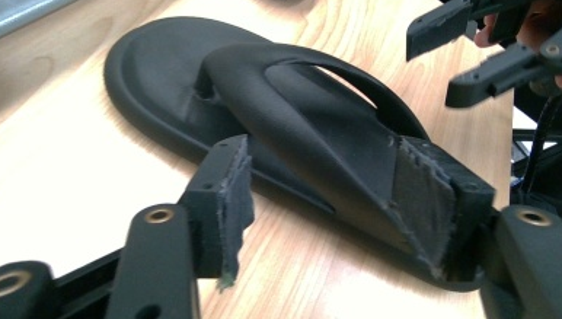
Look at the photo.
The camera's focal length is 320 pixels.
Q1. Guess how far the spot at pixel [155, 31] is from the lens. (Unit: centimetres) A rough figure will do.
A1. 21 cm

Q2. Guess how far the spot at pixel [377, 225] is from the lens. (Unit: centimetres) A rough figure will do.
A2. 18 cm

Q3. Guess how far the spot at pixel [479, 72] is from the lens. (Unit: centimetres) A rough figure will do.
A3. 16 cm

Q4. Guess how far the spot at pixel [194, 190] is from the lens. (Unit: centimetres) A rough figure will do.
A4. 7 cm

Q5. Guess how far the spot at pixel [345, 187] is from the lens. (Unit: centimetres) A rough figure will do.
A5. 16 cm

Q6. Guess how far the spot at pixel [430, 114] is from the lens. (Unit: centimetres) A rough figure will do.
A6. 30 cm

